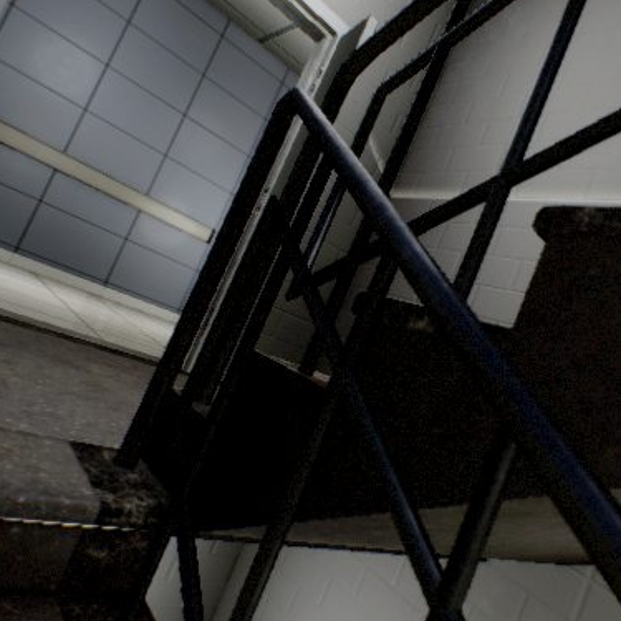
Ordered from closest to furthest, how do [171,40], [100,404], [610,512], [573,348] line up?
[610,512] < [573,348] < [100,404] < [171,40]

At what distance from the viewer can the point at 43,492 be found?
99 cm

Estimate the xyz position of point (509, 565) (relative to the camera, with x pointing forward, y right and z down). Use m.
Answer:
(2.01, 0.80, 1.02)

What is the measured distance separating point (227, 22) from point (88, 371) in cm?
520

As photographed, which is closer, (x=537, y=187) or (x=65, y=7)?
(x=537, y=187)

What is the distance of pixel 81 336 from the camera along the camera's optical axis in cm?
279

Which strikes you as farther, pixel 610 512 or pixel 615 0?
pixel 615 0

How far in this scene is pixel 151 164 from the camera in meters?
5.90

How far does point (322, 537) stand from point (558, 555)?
31.0 inches

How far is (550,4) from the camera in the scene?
2.97m

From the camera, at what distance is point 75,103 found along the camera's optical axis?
17.9 ft

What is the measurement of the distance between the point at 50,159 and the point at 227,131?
1812 millimetres

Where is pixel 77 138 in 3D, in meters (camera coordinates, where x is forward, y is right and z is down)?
(5.53, -2.18, -1.66)

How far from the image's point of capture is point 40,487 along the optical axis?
1004 millimetres

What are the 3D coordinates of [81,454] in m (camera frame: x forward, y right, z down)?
(1.23, -0.48, 0.31)

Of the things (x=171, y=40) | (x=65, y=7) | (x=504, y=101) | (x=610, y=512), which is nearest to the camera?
(x=610, y=512)

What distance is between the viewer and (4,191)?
17.5 ft

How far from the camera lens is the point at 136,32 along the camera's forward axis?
561 cm

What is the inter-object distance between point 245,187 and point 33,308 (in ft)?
7.45

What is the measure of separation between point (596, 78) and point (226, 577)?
3.55 m

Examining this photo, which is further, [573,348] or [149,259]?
[149,259]

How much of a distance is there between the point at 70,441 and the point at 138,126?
512 cm

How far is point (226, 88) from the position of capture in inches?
242
